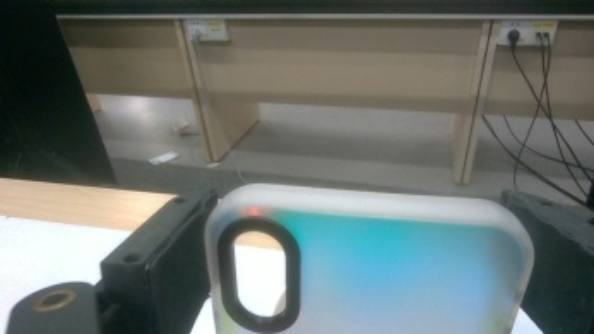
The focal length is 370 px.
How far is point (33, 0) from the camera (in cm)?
110.1
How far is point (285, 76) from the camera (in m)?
1.56
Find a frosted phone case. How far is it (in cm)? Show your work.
Pixel: (408, 269)
Edge pixels: (213, 286), (524, 286)
Apparent span = 524 - 213 = 311 px
Physical span ≈ 7.0 cm
Distance from the camera = focal length × physical span / apparent span = 370 × 7.0 / 311 = 8.3 cm
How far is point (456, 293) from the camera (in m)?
0.08
